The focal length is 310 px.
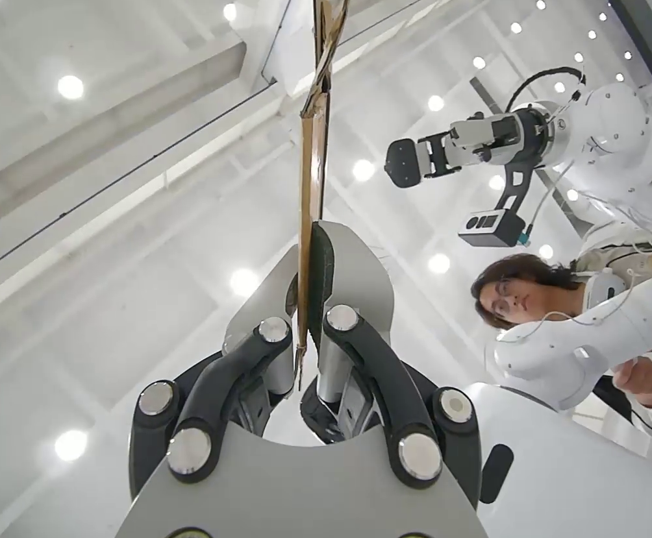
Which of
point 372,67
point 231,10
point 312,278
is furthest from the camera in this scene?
point 372,67

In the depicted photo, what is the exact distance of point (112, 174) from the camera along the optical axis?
9.316ft

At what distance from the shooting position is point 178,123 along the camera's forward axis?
3.054 meters

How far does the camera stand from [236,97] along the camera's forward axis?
3249mm

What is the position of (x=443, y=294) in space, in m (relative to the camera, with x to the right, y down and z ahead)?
(1.297, 0.331, 3.609)

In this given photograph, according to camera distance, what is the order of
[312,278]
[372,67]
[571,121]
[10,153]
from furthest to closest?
[372,67], [10,153], [571,121], [312,278]

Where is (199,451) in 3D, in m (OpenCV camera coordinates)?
(-0.024, 0.034, 0.059)

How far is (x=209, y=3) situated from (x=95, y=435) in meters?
4.487

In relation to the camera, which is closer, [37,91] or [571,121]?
[571,121]

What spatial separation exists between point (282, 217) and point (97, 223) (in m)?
1.703

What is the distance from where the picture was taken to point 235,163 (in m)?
3.321

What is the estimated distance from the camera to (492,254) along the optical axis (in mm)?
3810

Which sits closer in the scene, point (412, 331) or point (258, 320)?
point (258, 320)

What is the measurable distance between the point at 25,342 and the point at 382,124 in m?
4.302

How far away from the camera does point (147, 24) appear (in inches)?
112.31

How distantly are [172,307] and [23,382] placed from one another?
1443 millimetres

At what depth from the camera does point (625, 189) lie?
0.354 m

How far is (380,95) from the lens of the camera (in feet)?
12.171

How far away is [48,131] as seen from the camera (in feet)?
8.030

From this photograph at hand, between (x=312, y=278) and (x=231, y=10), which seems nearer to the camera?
(x=312, y=278)

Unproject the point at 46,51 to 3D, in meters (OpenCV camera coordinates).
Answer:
(-2.685, -2.066, 2.616)

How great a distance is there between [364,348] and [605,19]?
699.4cm

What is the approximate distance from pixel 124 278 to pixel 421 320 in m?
3.074
